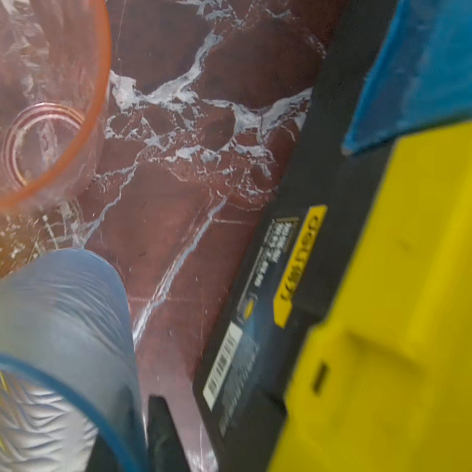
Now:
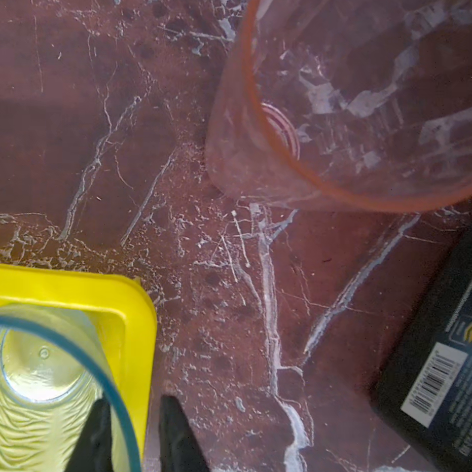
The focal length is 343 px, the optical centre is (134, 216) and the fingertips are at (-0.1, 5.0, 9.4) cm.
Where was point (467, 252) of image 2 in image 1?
[260, 230]
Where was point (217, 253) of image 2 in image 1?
[32, 260]
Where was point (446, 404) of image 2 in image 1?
[224, 384]
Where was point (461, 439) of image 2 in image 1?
[223, 419]
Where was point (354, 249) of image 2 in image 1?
[167, 239]
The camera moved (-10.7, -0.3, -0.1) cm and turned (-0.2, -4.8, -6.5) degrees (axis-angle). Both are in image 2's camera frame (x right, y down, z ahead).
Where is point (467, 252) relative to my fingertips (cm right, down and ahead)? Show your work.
Same point in image 1: (260, 230)
Lens distortion: small
With the camera's turn undone = (260, 230) rotated by (0.2, 4.8, 6.5) degrees = (291, 246)
Disparity in x = 291 − 467 = -176 px
Pixels from centre = 291 − 134 = 157 px
Depth = (focal length × move right − pixels from centre × move ahead) ÷ disparity = (343 × (-10.7) − 157 × (-0.1)) ÷ (-176) = (-3670.1 − (-15.7)) ÷ (-176) = -3654.4 ÷ (-176) = 20.8 cm
Right of the camera ≈ 20.3 cm
Down from the camera ≈ 2.0 cm
Offset = (right, down, depth) − fingertips = (20.3, 2.0, 20.8) − (-0.1, 5.0, 9.4) = (20.4, -3.0, 11.4) cm
If I closed now, would that point be between the fingertips? no
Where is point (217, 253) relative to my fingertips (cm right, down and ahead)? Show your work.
Same point in image 1: (32, 260)
Lens distortion: small
With the camera's turn undone = (32, 260) rotated by (0.2, 4.8, 6.5) degrees = (58, 248)
Disparity in x = 58 − 217 = -159 px
Pixels from centre = 58 − 134 = -76 px
Depth = (focal length × move right − pixels from centre × move ahead) ÷ disparity = (343 × (-10.7) − (-76) × (-0.1)) ÷ (-159) = (-3670.1 − 7.6) ÷ (-159) = -3677.7 ÷ (-159) = 23.1 cm
Right of the camera ≈ 5.6 cm
Down from the camera ≈ 2.3 cm
Offset = (right, down, depth) − fingertips = (5.6, 2.3, 23.1) − (-0.1, 5.0, 9.4) = (5.7, -2.7, 13.7) cm
If I closed now, would that point be between the fingertips? no
